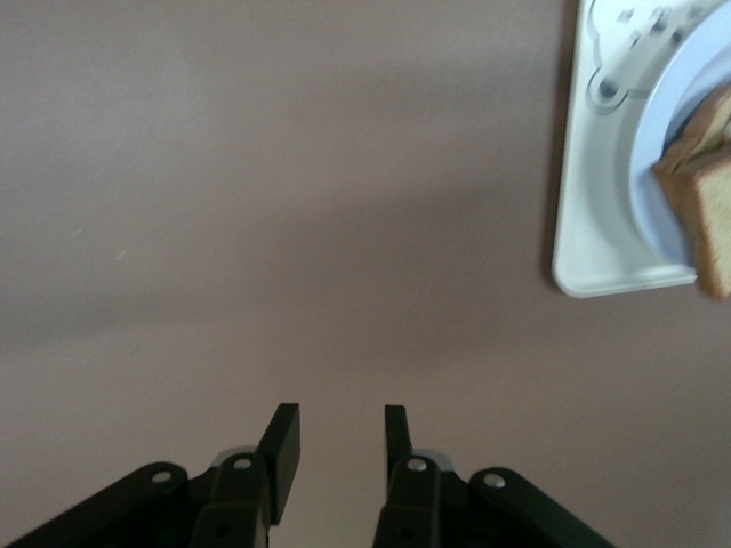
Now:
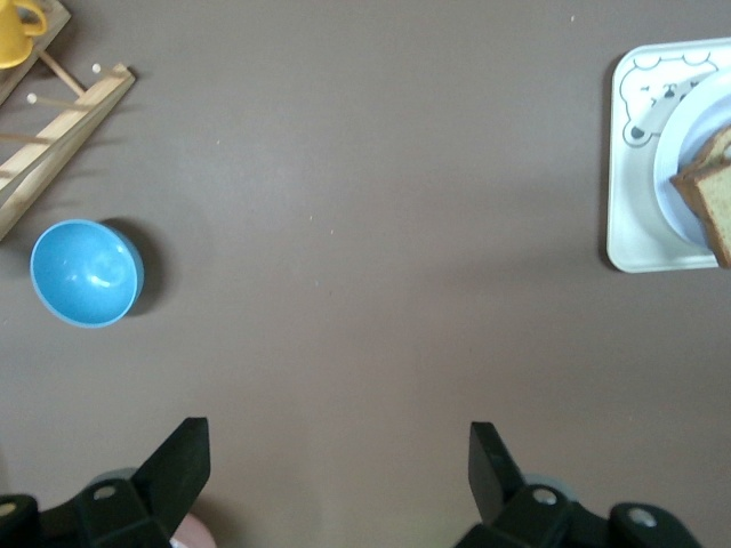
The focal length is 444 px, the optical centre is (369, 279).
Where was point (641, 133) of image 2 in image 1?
[613, 90]
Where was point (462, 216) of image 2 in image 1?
[339, 223]
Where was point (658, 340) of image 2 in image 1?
[605, 376]
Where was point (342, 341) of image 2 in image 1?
[162, 419]
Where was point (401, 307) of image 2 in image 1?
[252, 365]
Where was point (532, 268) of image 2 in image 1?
[448, 297]
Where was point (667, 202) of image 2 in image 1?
[644, 202]
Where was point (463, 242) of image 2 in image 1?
[342, 264]
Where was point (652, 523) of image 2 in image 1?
on the gripper
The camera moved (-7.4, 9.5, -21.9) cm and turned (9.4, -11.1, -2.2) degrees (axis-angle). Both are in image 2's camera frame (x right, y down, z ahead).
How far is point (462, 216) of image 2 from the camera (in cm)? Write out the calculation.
Same point in image 1: (339, 223)
Lens distortion: small
With the camera's turn undone = (339, 223) rotated by (-9.4, 11.1, 2.2) degrees = (426, 297)
Disparity in y = 297 - 216 = 81 px
Pixels from centre = 297 - 279 = 18 px
Depth = (focal length * move down - pixels from centre * move ahead) / disparity = (444 * 9.5 - 18 * (-21.9)) / 81 = (4218 - (-394.2)) / 81 = 4612.2 / 81 = 56.9 cm
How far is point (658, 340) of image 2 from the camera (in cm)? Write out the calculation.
Same point in image 1: (605, 376)
Lens distortion: small
With the camera's turn undone = (605, 376) rotated by (-9.4, 11.1, 2.2) degrees = (742, 489)
Disparity in y = 489 - 340 = 149 px
Pixels from centre = 489 - 279 = 210 px
Depth = (focal length * move down - pixels from centre * move ahead) / disparity = (444 * 9.5 - 210 * (-21.9)) / 149 = (4218 - (-4599)) / 149 = 8817 / 149 = 59.2 cm
